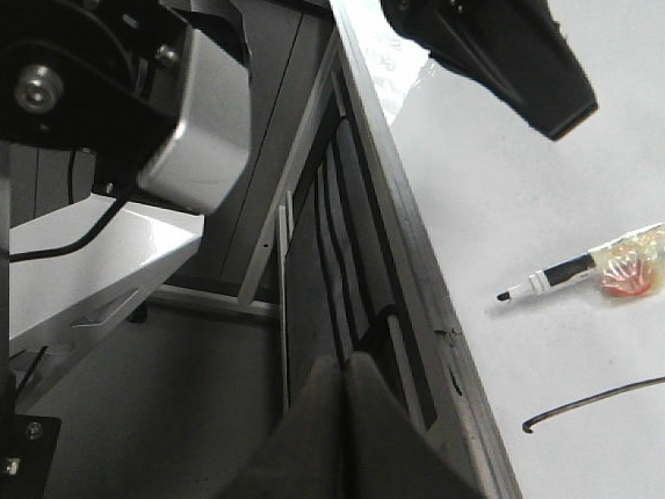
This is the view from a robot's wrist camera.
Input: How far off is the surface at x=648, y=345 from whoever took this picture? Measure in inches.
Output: Roughly 11.7 inches.
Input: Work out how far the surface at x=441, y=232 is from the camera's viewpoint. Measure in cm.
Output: The camera is 42.2 centimeters from the surface at x=441, y=232.
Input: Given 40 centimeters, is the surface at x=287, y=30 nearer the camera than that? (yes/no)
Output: No.
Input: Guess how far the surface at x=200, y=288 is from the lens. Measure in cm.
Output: The surface at x=200, y=288 sits about 140.9 centimeters away.
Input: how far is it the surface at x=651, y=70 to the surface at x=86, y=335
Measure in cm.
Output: Close to 51.7 centimeters.
